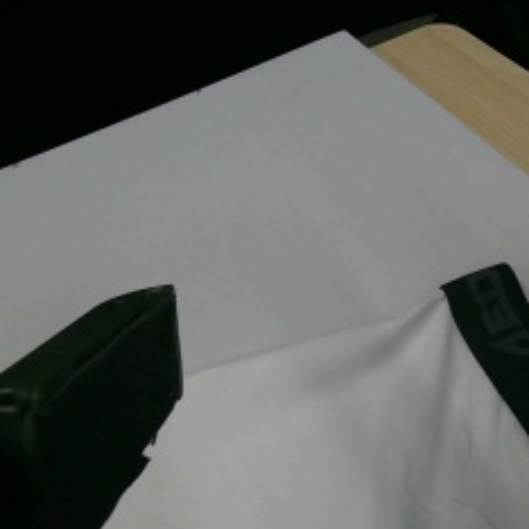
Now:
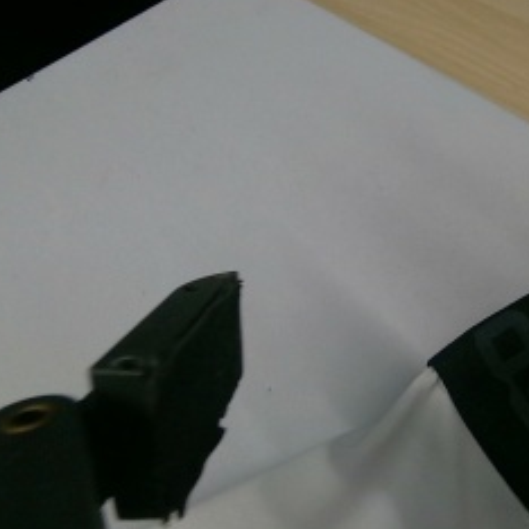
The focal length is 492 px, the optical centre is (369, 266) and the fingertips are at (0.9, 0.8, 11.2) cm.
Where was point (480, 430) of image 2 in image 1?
[463, 327]
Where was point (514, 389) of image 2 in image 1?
[484, 309]
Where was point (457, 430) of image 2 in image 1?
[450, 325]
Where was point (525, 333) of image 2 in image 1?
[495, 281]
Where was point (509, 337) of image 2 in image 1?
[486, 282]
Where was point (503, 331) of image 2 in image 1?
[483, 278]
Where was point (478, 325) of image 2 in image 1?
[472, 273]
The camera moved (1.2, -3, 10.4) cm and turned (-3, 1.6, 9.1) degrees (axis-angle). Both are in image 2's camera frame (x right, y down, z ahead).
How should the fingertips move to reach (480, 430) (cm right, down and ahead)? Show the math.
Match in image 1: (463, 327)
Lens distortion: small
Without the rotation = (463, 327) rotated by (3, -1.6, -9.1) degrees = (455, 286)
Parallax in y = 286 - 430 = -144 px
Pixels from centre = 286 - 266 = 20 px
Depth = (focal length * move down - pixels from centre * move ahead) / parallax = (492 * (-3) - 20 * 10.4) / (-144) = (-1476 - 208) / (-144) = -1684 / (-144) = 11.7 cm
Right of the camera = (x - centre x) * depth / focal length = (480 - 369) * 11.7 / 492 = 2.6 cm
Down from the camera = (y - centre y) * depth / focal length = (430 - 266) * 11.7 / 492 = 3.9 cm
Offset = (right, down, depth) - fingertips = (2.6, 3.9, 11.7) - (0.9, 0.8, 11.2) = (1.7, 3.1, 0.5) cm
Is that point where the fingertips would close? no
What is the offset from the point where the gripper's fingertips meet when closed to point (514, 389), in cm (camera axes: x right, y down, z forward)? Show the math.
Match in image 1: (484, 309)
Lens distortion: small
Without the rotation = (484, 309) rotated by (3, -1.6, -9.1) degrees = (473, 266)
Parallax in y = 266 - 389 = -123 px
Pixels from centre = 266 - 266 = 0 px
Depth = (focal length * move down - pixels from centre * move ahead) / parallax = (492 * (-3) - 0 * 10.4) / (-123) = (-1476 - 0) / (-123) = -1476 / (-123) = 12.0 cm
Right of the camera = (x - centre x) * depth / focal length = (514 - 369) * 12.0 / 492 = 3.5 cm
Down from the camera = (y - centre y) * depth / focal length = (389 - 266) * 12.0 / 492 = 3.0 cm
Offset = (right, down, depth) - fingertips = (3.5, 3.0, 12.0) - (0.9, 0.8, 11.2) = (2.6, 2.2, 0.8) cm
Is that point where the fingertips would close? no
